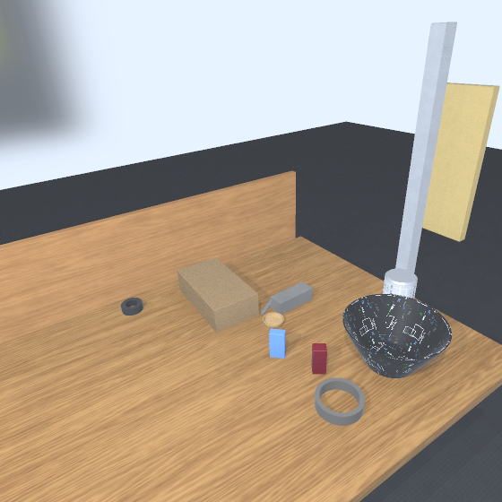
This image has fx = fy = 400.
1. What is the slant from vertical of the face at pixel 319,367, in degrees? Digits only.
0
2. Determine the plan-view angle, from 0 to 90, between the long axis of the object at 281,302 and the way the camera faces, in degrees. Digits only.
56
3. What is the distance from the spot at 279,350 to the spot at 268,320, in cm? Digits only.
13
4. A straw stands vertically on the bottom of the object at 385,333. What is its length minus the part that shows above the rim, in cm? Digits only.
10
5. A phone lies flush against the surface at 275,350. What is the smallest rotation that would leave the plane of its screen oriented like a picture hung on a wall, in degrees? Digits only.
0
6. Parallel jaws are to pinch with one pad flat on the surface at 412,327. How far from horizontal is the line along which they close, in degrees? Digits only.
28
